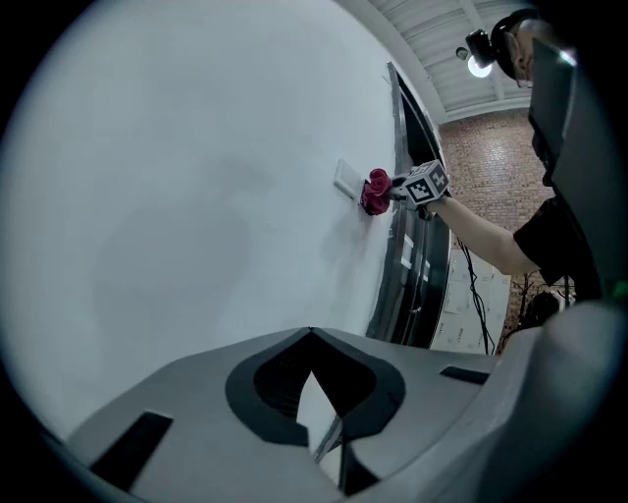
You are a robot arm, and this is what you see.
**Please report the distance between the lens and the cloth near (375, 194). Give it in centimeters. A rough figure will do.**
The camera is 38 centimeters from the cloth near (375, 194).

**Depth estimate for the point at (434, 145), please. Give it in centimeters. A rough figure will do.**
121 centimeters from the camera.

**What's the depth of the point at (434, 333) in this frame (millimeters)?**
Roughly 1609 millimeters from the viewpoint.

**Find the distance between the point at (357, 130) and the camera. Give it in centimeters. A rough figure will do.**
About 40 centimeters from the camera.

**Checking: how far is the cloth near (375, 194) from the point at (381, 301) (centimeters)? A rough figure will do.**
Best guess: 35 centimeters.

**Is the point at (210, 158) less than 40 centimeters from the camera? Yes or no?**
yes

